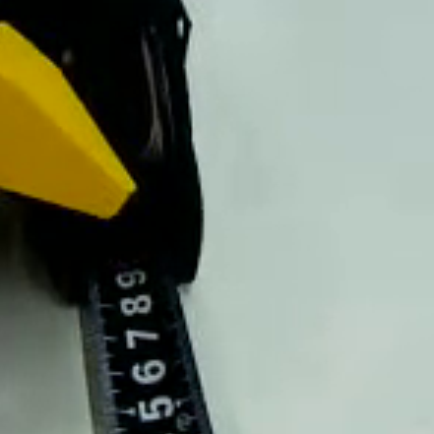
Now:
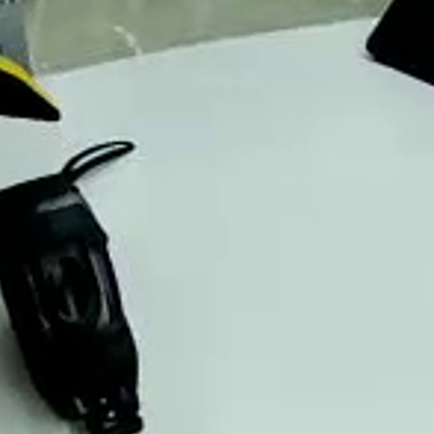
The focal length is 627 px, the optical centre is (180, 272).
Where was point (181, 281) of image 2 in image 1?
[305, 126]
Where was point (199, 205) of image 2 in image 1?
[348, 30]
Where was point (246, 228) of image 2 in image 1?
[410, 72]
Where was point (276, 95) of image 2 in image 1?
out of view
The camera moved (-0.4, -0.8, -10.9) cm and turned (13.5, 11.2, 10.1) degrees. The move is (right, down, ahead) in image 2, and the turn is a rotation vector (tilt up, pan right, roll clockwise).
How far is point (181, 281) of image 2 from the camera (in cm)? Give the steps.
In image 1: (305, 126)
Lens distortion: too large to triangulate
Estimated depth ≈ 33.8 cm
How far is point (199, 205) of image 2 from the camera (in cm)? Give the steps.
In image 1: (348, 30)
Lens distortion: too large to triangulate
Estimated depth ≈ 39.7 cm
